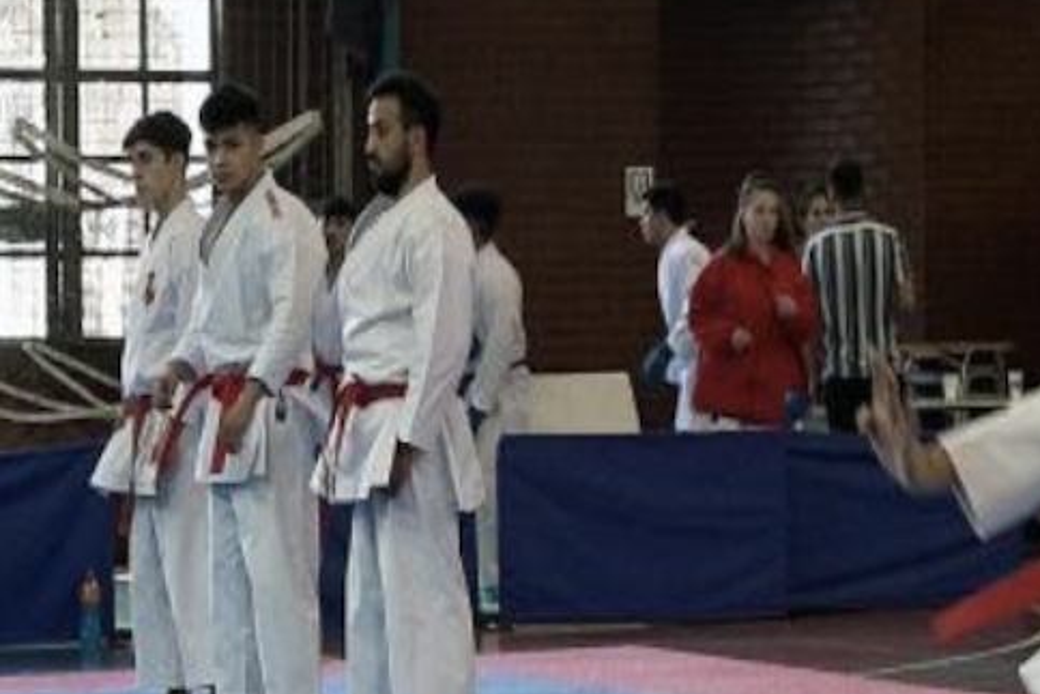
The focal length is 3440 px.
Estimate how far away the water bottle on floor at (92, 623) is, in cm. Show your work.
Opposite edges: (91, 569), (91, 666)
Physical size: about 37.3 cm
Apparent size = 666 - 569 = 97 px
Depth = focal length * physical size / apparent size = 3440 * 37.3 / 97 = 1322.8 cm
